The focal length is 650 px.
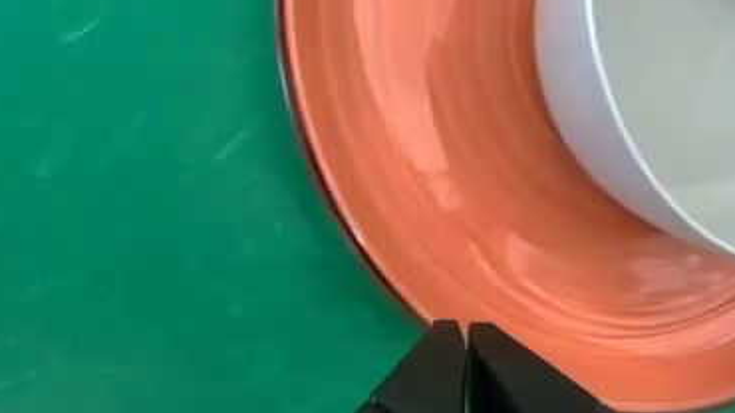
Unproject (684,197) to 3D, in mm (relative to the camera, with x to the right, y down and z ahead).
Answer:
(119, -3, 234)

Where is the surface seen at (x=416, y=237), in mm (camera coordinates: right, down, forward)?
(16, 10, 207)

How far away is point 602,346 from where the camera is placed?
8.84 inches

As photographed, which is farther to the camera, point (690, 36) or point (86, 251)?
point (690, 36)

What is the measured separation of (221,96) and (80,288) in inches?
2.88

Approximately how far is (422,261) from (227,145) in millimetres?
72

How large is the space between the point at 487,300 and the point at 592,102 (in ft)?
0.244

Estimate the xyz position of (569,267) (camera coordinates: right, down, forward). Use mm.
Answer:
(73, 22, 227)

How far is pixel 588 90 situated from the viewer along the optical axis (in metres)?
0.175

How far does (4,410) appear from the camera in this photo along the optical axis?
0.641ft

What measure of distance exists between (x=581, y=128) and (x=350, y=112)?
0.235 feet

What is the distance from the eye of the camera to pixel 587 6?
0.165m

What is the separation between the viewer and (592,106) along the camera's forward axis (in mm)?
176

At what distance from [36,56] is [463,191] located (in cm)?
13.7

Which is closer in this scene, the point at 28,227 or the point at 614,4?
the point at 28,227

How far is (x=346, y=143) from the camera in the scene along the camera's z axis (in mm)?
201

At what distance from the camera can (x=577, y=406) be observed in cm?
7.1

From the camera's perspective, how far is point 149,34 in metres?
0.204

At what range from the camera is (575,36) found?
0.174 m

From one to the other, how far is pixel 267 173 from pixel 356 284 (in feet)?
0.156
